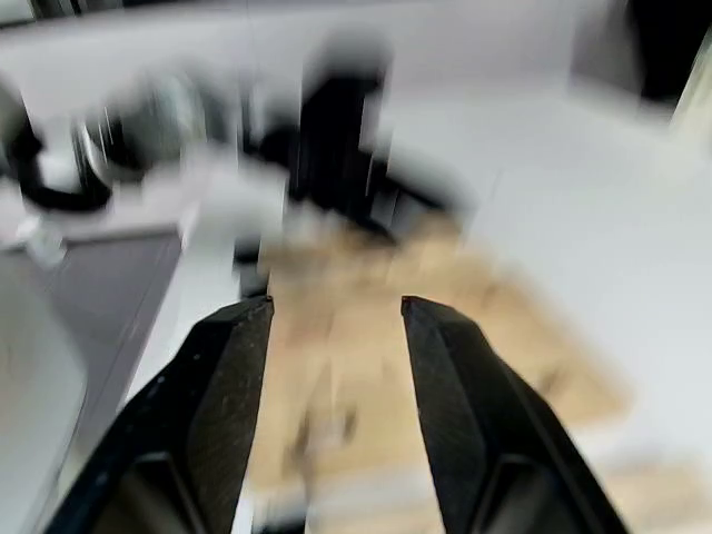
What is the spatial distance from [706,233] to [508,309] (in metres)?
0.22

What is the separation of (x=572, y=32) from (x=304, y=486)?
113.4 centimetres

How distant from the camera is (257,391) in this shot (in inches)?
3.38

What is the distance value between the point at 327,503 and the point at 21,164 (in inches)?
12.92

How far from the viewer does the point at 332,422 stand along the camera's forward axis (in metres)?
0.18

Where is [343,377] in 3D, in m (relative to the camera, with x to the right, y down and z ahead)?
(-0.005, 0.055, 0.199)

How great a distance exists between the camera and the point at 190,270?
1.017 feet

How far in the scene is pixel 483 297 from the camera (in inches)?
9.04

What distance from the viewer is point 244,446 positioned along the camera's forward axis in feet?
0.25

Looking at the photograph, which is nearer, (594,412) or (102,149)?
(594,412)

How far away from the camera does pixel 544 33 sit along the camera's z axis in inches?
32.65

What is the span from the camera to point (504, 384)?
6.2 cm

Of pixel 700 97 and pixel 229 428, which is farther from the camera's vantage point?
pixel 700 97

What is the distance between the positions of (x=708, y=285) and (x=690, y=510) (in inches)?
7.10

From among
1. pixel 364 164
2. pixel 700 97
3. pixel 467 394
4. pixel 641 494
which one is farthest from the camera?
pixel 700 97

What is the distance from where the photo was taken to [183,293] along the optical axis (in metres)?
0.29

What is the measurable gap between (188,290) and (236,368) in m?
0.25

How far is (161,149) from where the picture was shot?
27.2 cm

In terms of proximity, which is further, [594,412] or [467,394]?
[594,412]

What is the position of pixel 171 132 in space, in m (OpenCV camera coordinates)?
(-0.141, -0.119, 0.266)

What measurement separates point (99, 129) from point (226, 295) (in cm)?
16.2

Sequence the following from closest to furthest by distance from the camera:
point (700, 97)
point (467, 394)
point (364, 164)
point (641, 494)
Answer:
point (467, 394)
point (641, 494)
point (364, 164)
point (700, 97)

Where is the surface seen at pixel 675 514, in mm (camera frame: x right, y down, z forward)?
(149, 105, 150)
